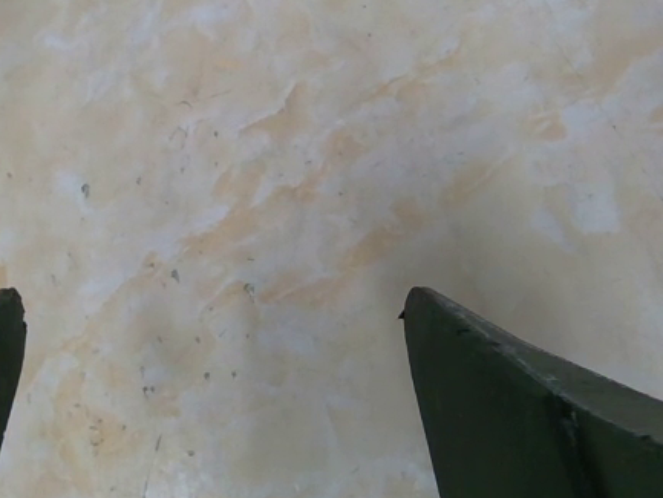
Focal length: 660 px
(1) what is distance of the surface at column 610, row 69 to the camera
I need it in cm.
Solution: 19.6
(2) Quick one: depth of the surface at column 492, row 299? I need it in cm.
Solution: 19.6
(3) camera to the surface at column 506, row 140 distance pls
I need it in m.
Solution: 0.202
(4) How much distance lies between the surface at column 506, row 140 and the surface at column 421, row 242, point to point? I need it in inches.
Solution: 1.5
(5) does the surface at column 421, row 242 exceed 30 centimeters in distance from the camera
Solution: nope
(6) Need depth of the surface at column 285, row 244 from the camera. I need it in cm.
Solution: 22.0
